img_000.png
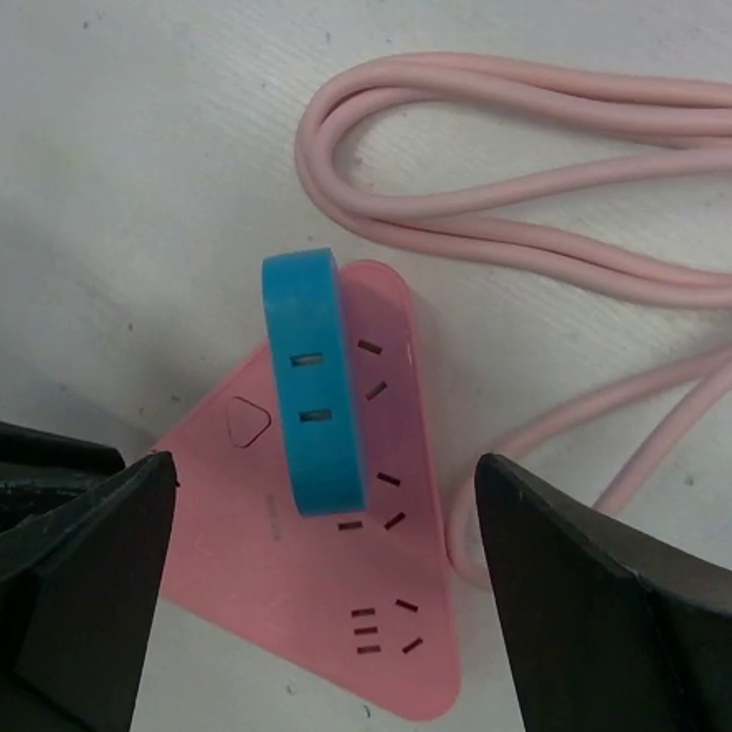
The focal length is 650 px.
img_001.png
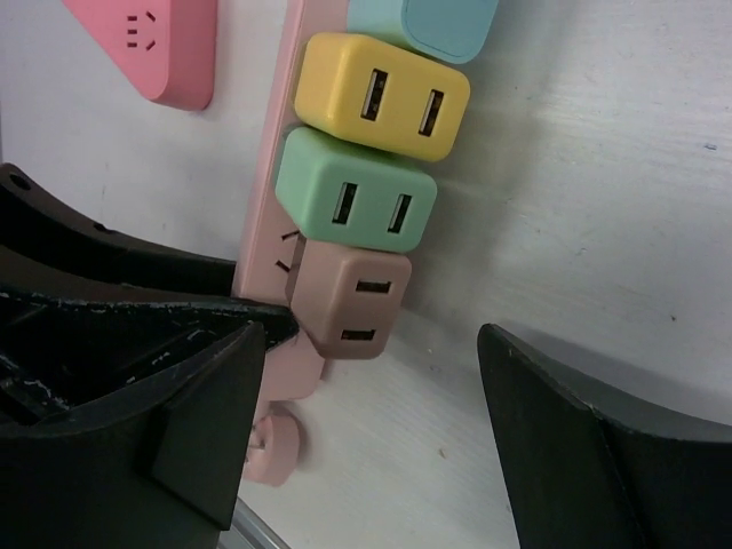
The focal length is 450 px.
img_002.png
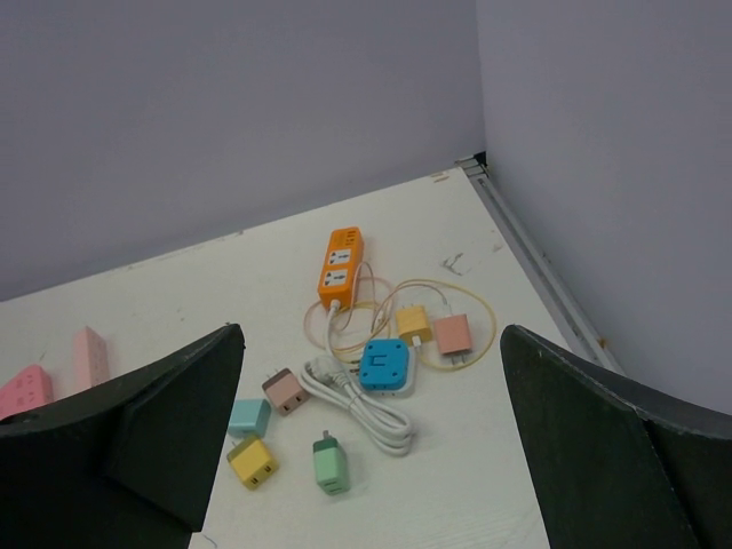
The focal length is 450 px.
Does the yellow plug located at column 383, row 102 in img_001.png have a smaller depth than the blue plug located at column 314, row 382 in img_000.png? Yes
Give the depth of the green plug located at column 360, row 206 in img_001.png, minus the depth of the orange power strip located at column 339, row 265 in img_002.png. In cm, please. -54.9 cm
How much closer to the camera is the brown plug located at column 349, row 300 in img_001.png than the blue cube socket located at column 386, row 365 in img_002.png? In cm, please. 39.9 cm
